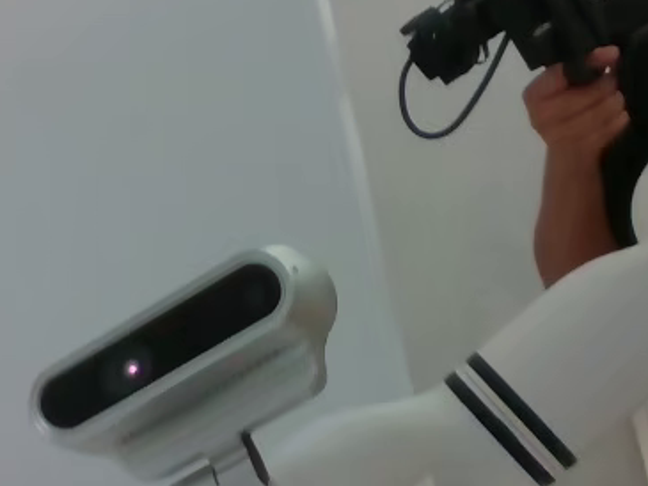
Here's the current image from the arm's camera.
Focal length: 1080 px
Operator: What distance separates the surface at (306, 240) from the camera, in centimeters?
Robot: 77.4 centimeters.
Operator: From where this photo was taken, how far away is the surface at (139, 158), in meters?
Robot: That's 0.804 meters.
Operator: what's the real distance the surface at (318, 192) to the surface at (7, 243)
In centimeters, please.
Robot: Just about 24.2 centimeters.
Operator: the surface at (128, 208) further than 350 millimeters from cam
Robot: yes
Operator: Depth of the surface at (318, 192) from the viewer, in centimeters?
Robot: The surface at (318, 192) sits about 77.8 centimeters away.
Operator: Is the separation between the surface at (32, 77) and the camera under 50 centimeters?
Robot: no
